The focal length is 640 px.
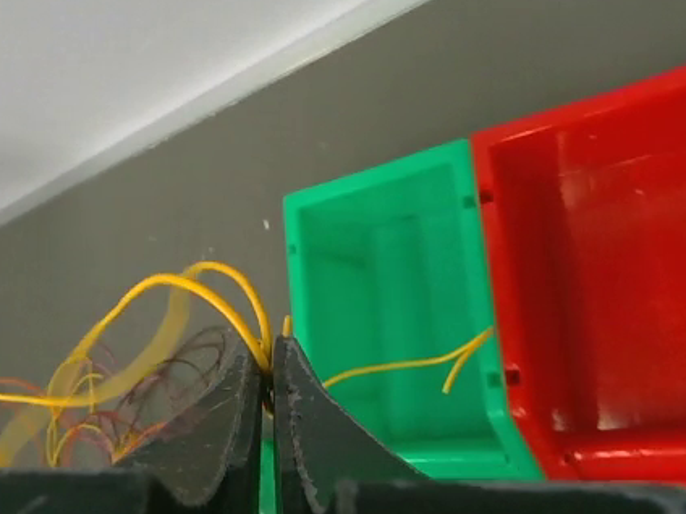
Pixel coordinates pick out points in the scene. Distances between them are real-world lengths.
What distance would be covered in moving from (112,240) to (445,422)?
382 mm

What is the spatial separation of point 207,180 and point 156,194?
0.226 ft

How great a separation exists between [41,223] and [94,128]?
0.146 meters

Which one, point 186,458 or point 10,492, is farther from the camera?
point 186,458

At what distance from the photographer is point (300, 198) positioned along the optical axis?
0.386 metres

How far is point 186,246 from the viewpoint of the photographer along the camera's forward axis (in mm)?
549

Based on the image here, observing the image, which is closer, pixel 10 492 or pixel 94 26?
pixel 10 492

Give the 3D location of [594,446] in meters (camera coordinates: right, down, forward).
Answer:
(0.120, 0.091, 0.313)

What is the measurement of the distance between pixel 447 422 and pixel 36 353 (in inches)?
18.62

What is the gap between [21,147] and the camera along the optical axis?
64.0 cm

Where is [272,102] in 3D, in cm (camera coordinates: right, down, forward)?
(-5.9, -12.8, 52.2)

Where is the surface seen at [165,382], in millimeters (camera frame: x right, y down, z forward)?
(-154, 109, 537)

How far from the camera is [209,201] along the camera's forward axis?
21.37 inches

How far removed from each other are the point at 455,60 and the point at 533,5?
57 millimetres

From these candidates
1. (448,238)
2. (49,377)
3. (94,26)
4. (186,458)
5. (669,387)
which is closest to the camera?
(186,458)

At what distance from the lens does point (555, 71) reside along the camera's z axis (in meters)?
0.397

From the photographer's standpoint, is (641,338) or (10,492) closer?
(10,492)

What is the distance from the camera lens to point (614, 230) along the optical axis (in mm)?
361

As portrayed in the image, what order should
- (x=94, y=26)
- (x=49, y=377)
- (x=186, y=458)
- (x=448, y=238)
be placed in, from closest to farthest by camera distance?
(x=186, y=458)
(x=448, y=238)
(x=94, y=26)
(x=49, y=377)

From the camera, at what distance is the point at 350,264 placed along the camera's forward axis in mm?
421

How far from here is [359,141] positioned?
466 millimetres

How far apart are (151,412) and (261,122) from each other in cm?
26.9

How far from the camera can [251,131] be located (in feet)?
1.737
